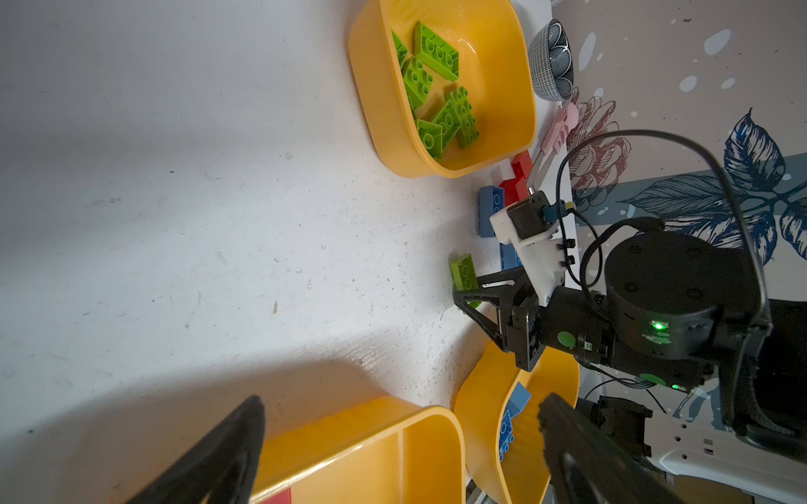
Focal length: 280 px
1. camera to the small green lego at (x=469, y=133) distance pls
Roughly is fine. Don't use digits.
fourteen inches
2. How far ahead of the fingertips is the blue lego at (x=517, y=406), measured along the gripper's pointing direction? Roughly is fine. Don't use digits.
seven inches
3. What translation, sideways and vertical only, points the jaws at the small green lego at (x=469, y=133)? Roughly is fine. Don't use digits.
three inches right, two inches up
